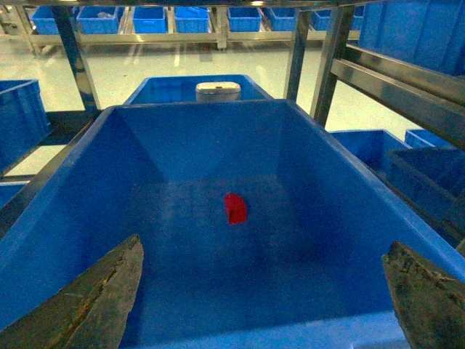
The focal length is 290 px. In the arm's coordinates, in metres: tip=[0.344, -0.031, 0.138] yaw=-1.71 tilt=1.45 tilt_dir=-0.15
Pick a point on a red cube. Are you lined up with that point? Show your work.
Red cube: pixel (235, 208)
Going straight down, the gripper lands: below the image
Gap right in the image ≈ -0.013 m
Gap up in the image ≈ 0.307 m
Image right, in the arm's axes = (cos(yaw), sin(yaw)) = (cos(-1.71), sin(-1.71)) = (-0.139, -0.990)
Image up, in the arm's axes = (-sin(yaw), cos(yaw)) = (0.990, -0.139)
Move = gap right · image right + gap up · image up = -0.013 · (-0.139, -0.990) + 0.307 · (0.990, -0.139) = (0.306, -0.030) m
New position = tip + move = (0.344, -0.031) + (0.306, -0.030) = (0.650, -0.061) m
Distance to move = √(0.306² + (-0.030)²) = 0.307 m
Lined up (within 0.02 m)? 0.307 ≥ 0.02, so no
